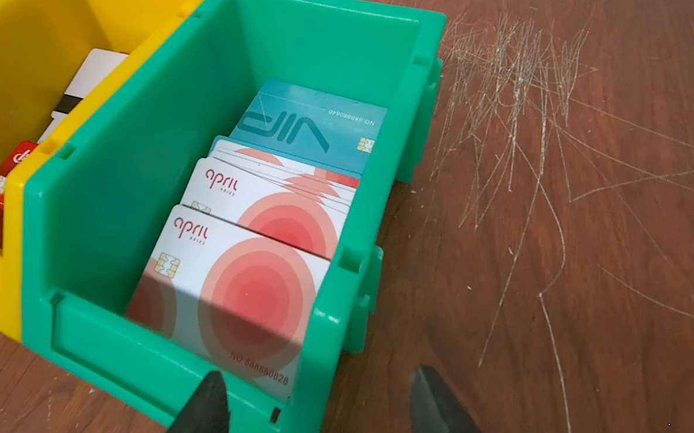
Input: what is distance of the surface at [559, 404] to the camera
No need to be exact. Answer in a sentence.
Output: From the viewpoint of this photo, the surface at [559, 404] is 17 cm away.
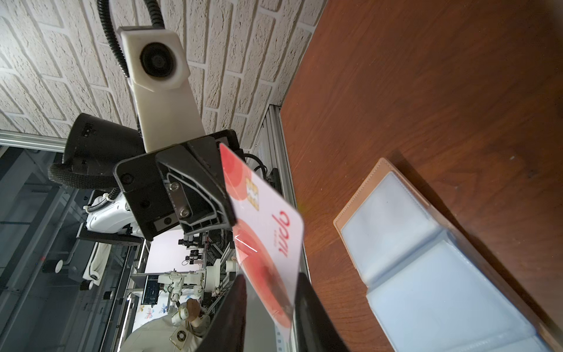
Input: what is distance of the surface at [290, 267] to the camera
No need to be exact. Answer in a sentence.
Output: From the viewpoint of this photo, the surface at [290, 267] is 7 cm away.
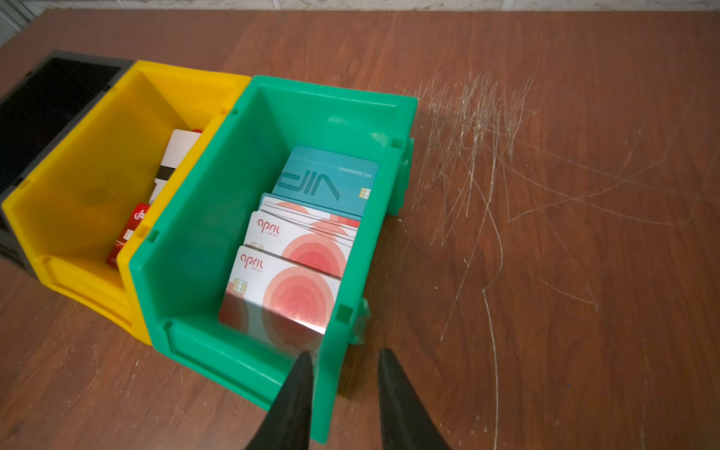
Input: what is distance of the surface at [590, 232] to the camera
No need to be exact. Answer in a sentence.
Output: From the viewpoint of this photo, the surface at [590, 232] is 18 cm away.
